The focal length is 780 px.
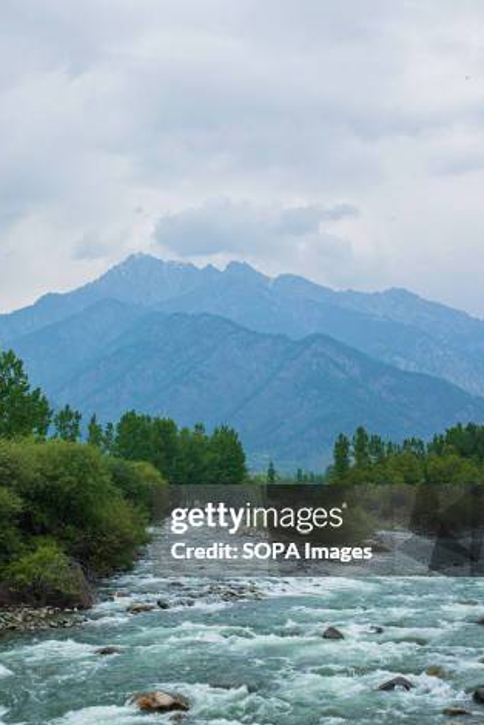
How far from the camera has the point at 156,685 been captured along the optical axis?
2723 cm

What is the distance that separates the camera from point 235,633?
35.7 meters

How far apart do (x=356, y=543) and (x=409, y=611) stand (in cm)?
3253

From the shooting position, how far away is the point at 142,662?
3028 centimetres

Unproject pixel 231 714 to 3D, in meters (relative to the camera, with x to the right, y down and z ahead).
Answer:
(-0.32, 11.18, 24.43)

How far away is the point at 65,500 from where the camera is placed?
49048 millimetres

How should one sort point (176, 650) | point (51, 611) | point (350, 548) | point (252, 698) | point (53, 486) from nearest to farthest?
point (252, 698) → point (176, 650) → point (51, 611) → point (53, 486) → point (350, 548)

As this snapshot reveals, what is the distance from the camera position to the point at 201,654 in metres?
31.6

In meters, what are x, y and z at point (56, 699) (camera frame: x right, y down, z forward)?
(-6.25, 11.34, 25.79)

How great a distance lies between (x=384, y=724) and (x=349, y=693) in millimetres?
3260

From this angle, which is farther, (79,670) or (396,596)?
(396,596)

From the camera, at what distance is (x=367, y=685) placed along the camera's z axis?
27551 millimetres

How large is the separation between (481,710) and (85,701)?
12891 mm

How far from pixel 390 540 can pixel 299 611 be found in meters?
39.2

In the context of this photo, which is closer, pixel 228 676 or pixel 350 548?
pixel 228 676

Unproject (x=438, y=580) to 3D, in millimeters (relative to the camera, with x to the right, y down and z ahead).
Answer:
(13206, 14698, 52253)

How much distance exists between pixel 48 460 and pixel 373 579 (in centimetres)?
2332

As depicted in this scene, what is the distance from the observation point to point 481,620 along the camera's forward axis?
37900 mm

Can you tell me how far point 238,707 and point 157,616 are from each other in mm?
15232

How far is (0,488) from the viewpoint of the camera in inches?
1629

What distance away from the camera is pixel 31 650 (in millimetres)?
31864

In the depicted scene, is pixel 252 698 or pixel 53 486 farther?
pixel 53 486

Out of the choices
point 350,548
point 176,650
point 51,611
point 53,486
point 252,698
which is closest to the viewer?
point 252,698
